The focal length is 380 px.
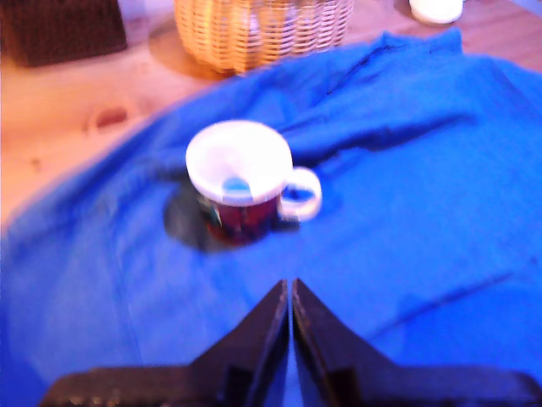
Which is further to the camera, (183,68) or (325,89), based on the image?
(183,68)

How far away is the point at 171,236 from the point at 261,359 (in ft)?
0.865

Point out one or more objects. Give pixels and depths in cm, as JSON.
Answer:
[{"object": "wicker basket", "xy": [258, 30], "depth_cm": 42.3}, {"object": "coffee capsule", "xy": [236, 186], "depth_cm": 27.8}]

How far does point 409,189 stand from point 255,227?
171 mm

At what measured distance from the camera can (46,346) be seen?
26.6cm

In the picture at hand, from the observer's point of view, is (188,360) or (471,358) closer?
(188,360)

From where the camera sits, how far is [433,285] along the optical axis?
0.305m

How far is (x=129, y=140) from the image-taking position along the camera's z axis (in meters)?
0.358

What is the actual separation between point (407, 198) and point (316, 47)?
0.716 feet

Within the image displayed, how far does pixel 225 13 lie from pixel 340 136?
0.187 m

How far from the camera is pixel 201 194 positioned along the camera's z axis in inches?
11.28

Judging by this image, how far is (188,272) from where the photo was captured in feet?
1.007

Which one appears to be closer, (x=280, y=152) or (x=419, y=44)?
(x=280, y=152)

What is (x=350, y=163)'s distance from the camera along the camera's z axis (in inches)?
15.49

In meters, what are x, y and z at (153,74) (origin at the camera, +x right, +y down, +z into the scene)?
(-0.151, -0.167, 0.484)

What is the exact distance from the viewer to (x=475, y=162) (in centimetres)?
41.7

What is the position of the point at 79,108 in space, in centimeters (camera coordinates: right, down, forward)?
(-22.1, -11.2, 43.7)

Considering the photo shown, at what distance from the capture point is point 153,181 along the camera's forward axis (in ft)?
1.164
